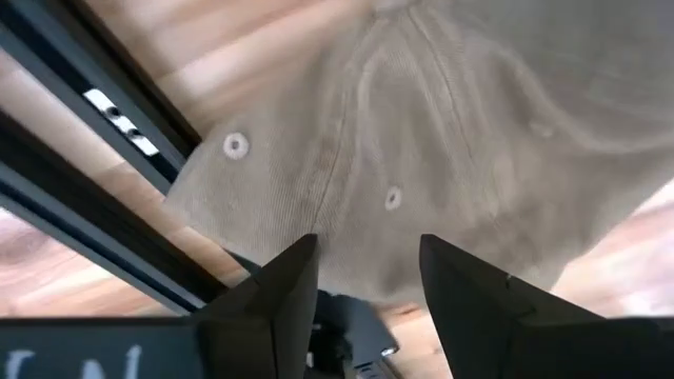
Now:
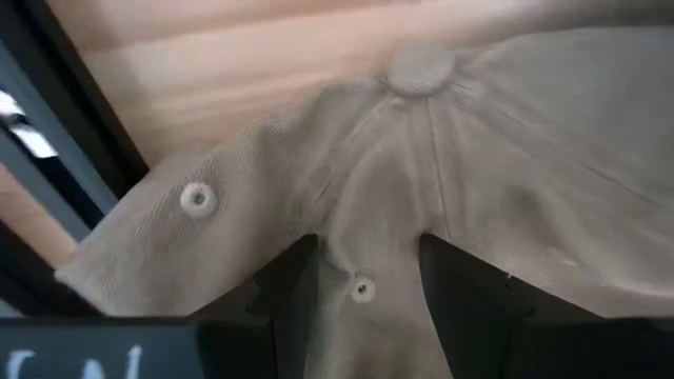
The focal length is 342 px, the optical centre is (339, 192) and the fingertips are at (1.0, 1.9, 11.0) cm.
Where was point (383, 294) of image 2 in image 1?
[408, 198]
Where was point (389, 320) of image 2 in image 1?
[414, 223]
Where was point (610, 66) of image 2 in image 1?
out of view
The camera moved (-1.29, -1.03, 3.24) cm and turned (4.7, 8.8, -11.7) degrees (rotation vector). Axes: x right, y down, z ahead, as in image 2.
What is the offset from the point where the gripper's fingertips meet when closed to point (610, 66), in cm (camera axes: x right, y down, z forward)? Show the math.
Same point in image 1: out of view, so can't triangulate
Depth by eye ≈ 10.9 cm
Right of the camera = (x − centre x) × depth ÷ focal length = (610 − 339) × 10.9 ÷ 342 = 8.6 cm
Down from the camera = (y − centre y) × depth ÷ focal length = (66 − 192) × 10.9 ÷ 342 = -4.0 cm
From the fingertips = (right, down, depth) − fingertips = (8.6, -4.0, 10.9) − (1.0, 1.9, 11.0) = (7.6, -5.9, -0.1) cm
Between the fingers? no
